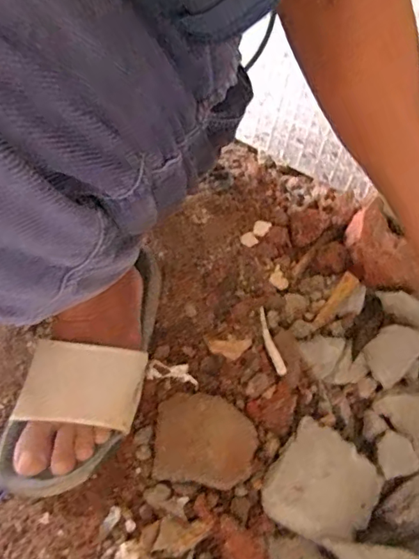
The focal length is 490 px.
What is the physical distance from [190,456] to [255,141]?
423 millimetres

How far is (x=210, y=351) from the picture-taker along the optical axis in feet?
1.633

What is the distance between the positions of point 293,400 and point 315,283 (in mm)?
150

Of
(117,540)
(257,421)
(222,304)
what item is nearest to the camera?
(117,540)

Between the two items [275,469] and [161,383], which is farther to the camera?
[161,383]

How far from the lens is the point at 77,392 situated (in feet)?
1.417

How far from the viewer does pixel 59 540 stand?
0.408 meters

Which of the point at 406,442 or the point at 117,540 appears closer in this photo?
the point at 117,540

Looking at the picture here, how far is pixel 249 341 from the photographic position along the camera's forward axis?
1.646 ft

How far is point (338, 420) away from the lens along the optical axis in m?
0.485

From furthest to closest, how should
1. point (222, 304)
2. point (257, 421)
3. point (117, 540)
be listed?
1. point (222, 304)
2. point (257, 421)
3. point (117, 540)

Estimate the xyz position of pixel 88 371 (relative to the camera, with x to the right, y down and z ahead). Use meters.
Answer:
(-0.106, 0.082, 0.436)

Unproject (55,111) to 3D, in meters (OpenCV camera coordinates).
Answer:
(-0.052, -0.056, 0.178)

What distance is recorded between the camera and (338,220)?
1.900 feet

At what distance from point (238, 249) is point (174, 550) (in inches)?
12.90

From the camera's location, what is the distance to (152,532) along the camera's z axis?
0.389m

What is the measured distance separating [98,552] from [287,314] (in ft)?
0.958

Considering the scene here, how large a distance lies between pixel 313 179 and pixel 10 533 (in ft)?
1.671

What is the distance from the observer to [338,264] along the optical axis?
21.97 inches

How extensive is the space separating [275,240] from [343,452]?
25.5 centimetres

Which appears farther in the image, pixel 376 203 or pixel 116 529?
pixel 376 203

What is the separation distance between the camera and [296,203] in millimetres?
597

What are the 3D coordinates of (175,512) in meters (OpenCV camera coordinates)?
(-0.029, 0.202, 0.409)
